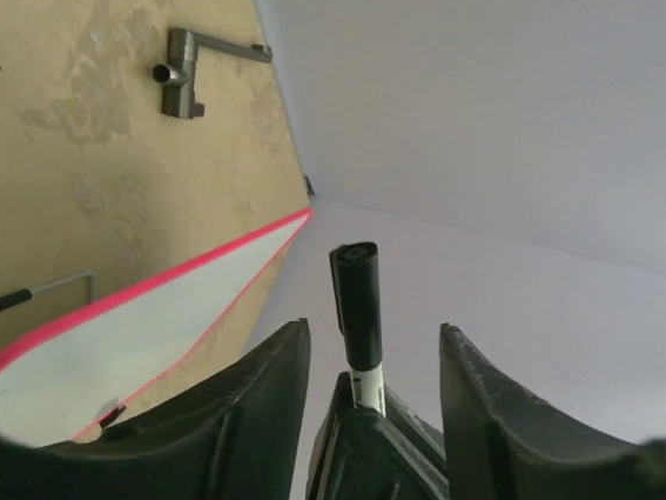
Q1. Based on this photo, what's the distance between the spot at (38, 313) and the spot at (25, 55)? Use inches. Leave out the unit.
A1. 8

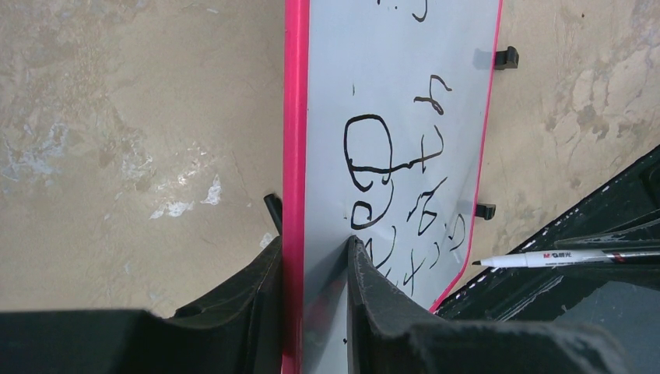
Q2. Based on this photo, what's the distance between the spot at (588, 53) and the spot at (7, 210)? Use inches. Leave out the unit.
A2. 23

